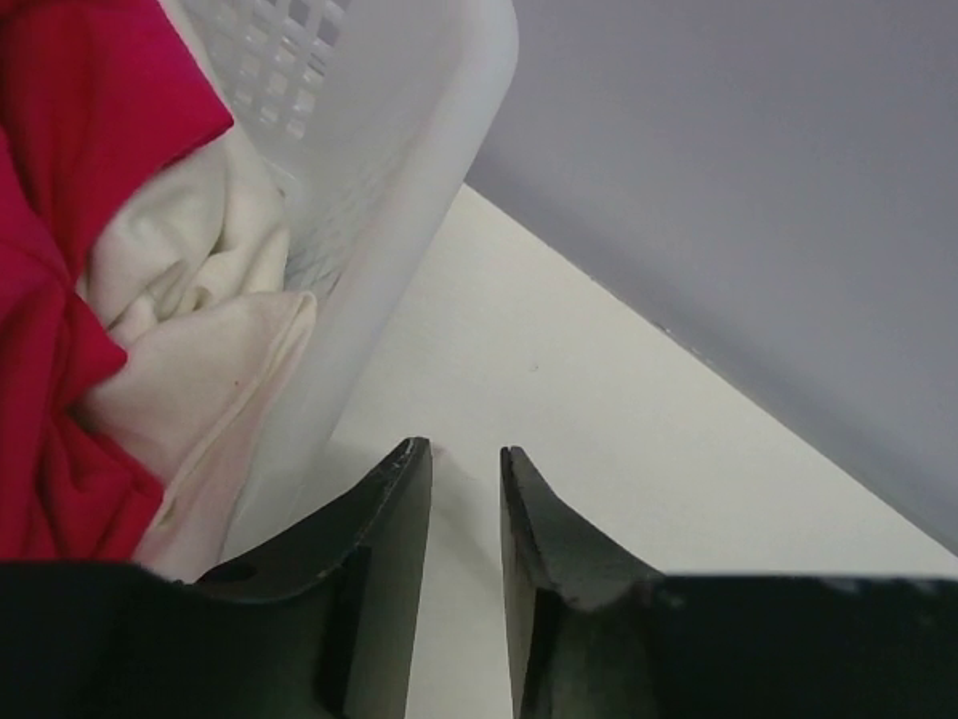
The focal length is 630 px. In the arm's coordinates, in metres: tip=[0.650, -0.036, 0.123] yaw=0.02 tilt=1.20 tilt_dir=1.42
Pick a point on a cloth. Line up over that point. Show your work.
Cloth: at (183, 281)
Where the gripper would land: (367, 496)
Gap right in the picture ≈ -0.065 m
Gap up in the picture ≈ 0.037 m
Picture right, in the arm's axes = (cos(yaw), sin(yaw)) = (cos(0.02), sin(0.02)) = (1.000, 0.020)
Picture up, in the arm's axes = (-sin(yaw), cos(yaw)) = (-0.020, 1.000)
Move = gap right × picture right + gap up × picture up = -0.065 × (1.000, 0.020) + 0.037 × (-0.020, 1.000) = (-0.066, 0.036) m
Goal = tip + move = (0.650, -0.036) + (-0.066, 0.036) = (0.584, 0.000) m
Distance to move = √((-0.066)² + 0.036²) = 0.075 m
Lined up to begin with (within 0.02 m)? 0.075 ≥ 0.02, so no
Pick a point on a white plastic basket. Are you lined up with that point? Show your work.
White plastic basket: at (367, 96)
Where the gripper would land: (367, 496)
Gap right in the picture ≈ -0.025 m
Gap up in the picture ≈ 0.113 m
Picture right, in the arm's axes = (cos(yaw), sin(yaw)) = (cos(0.02), sin(0.02)) = (1.000, 0.020)
Picture up, in the arm's axes = (-sin(yaw), cos(yaw)) = (-0.020, 1.000)
Move = gap right × picture right + gap up × picture up = -0.025 × (1.000, 0.020) + 0.113 × (-0.020, 1.000) = (-0.027, 0.113) m
Goal = tip + move = (0.650, -0.036) + (-0.027, 0.113) = (0.623, 0.077) m
Distance to move = √((-0.027)² + 0.113²) = 0.116 m
Lined up (within 0.02 m)? 0.116 ≥ 0.02, so no
